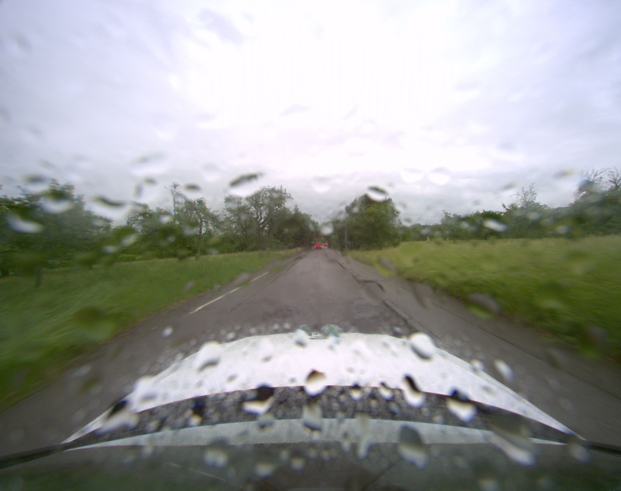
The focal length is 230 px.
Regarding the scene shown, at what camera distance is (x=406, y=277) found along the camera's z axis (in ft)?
30.2

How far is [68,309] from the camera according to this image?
521 centimetres

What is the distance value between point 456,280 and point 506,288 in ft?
4.96

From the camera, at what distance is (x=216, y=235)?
58567 mm

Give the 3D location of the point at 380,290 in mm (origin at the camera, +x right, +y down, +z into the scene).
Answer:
(2023, 1407, 7151)

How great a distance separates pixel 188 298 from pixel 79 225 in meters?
4.81

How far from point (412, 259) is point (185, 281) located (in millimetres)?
8764

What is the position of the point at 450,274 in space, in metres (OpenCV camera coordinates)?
(3.39, 0.75, 5.80)

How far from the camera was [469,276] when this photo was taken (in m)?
5.06

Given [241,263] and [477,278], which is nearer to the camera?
[477,278]

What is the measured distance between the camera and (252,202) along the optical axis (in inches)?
1358

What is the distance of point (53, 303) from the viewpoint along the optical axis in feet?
18.0

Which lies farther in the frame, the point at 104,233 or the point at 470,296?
the point at 104,233

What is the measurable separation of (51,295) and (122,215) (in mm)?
14768

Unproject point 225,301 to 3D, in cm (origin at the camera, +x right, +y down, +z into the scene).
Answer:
(-254, 162, 660)

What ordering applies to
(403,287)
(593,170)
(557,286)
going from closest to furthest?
(557,286)
(403,287)
(593,170)

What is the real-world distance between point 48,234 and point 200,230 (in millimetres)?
9984

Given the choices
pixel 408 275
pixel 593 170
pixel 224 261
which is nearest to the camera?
pixel 408 275

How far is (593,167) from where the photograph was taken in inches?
811

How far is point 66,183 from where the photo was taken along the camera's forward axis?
8.63 metres

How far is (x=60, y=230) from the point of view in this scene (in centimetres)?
779

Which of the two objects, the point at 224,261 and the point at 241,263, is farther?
the point at 224,261

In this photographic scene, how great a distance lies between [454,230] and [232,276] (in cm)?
6028
